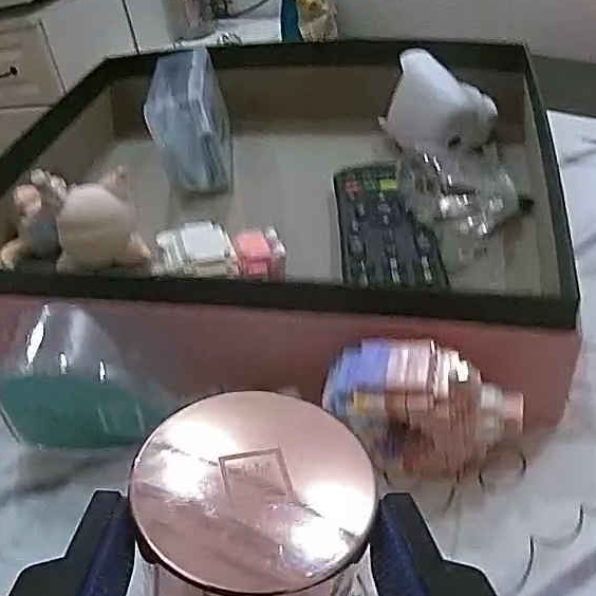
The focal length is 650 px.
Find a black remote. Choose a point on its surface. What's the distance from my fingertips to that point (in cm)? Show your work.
Where the fingertips would meet: pixel (253, 526), depth ≈ 12.9 cm
Black remote: pixel (387, 245), depth ≈ 27.0 cm
Ahead = object depth - fingertip depth = 27.0 - 12.9 = 14.1 cm
Right of the fingertips ≈ 5.8 cm
Down from the fingertips ≈ -7.9 cm
Distance = sqrt(ahead^2 + right^2 + down^2) = sqrt(14.1^2 + 5.8^2 + (-7.9)^2) = 17.2 cm
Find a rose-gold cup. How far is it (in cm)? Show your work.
Location: (252, 488)
Edge pixels: (146, 559), (375, 507)
Span in pixels = sqrt((375 - 146)^2 + (559 - 507)^2) = 235 px
Real span ≈ 4.0 cm
Depth = focal length * real span / span in pixels = 650 * 4.0 / 235 = 11.1 cm
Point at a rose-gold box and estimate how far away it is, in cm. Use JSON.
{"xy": [304, 107], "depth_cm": 39.4}
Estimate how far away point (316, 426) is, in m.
0.12
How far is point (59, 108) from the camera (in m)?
0.37
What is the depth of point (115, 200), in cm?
30.5
